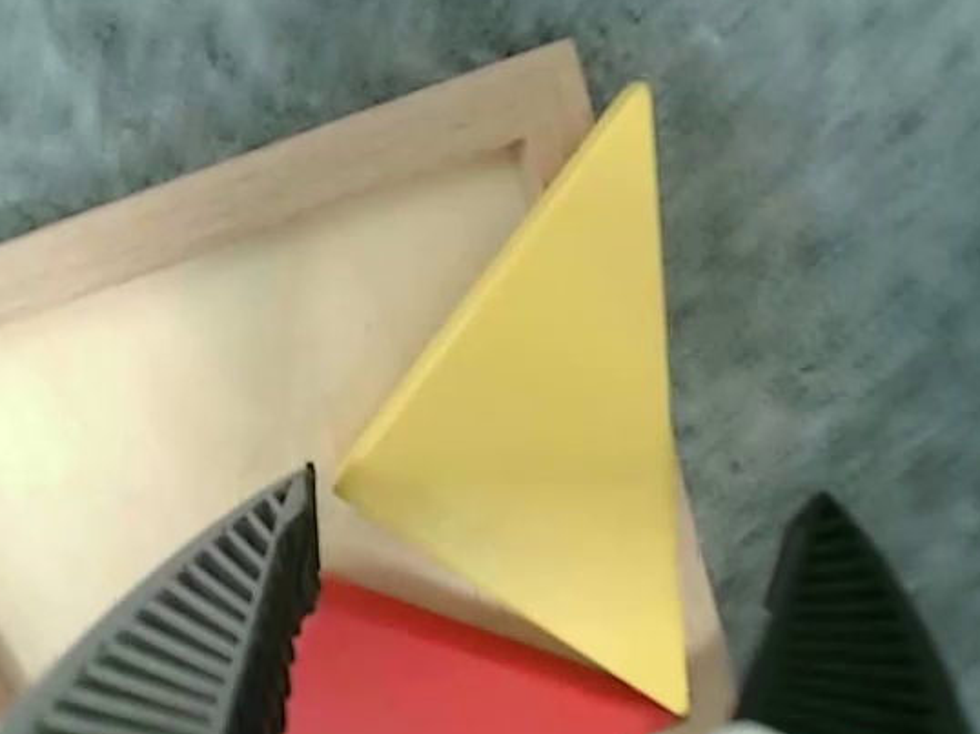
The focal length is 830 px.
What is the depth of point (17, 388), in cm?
10.5
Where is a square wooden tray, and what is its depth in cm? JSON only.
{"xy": [99, 252], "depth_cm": 9.7}
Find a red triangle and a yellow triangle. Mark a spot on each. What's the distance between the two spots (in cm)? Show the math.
Red triangle: at (445, 725), depth ≈ 12.0 cm
Yellow triangle: at (554, 397), depth ≈ 10.3 cm
Difference in the image plane ≈ 4.9 cm
Depth difference = 12.0 - 10.3 = 1.7 cm
Straight-line distance = √(difference in the image plane² + depth difference²) = √(4.9² + 1.7²) = 5.2 cm
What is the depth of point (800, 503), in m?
0.117
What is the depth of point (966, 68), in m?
0.096
